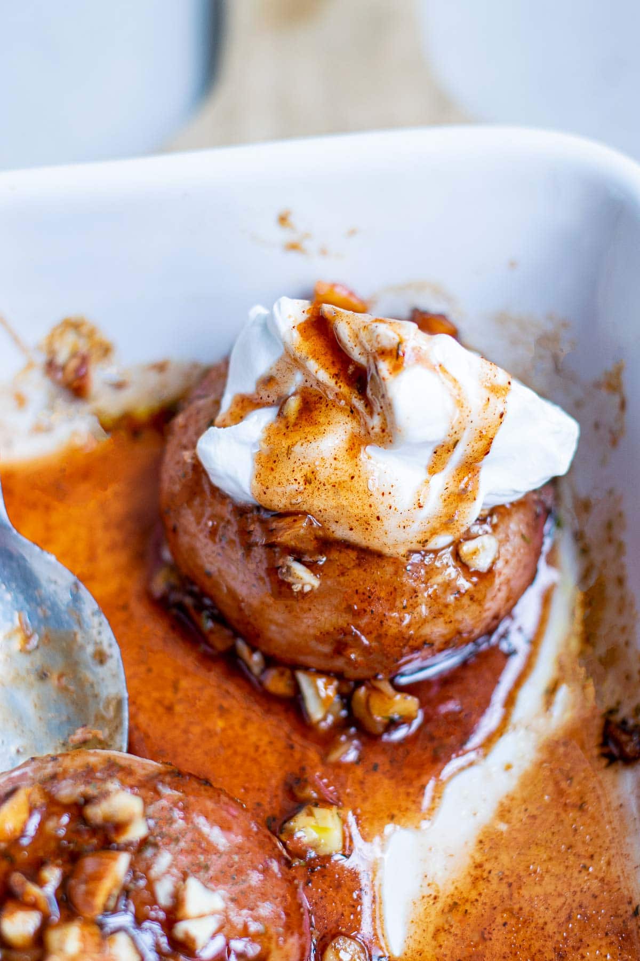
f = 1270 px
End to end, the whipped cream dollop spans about 6.0 centimeters.
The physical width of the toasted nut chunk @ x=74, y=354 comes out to 1.3 centimeters.
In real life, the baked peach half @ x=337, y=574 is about 6.4 centimeters long.
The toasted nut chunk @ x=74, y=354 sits 25.6 centimeters from the camera.
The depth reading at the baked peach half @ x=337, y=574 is 22.6 centimeters.
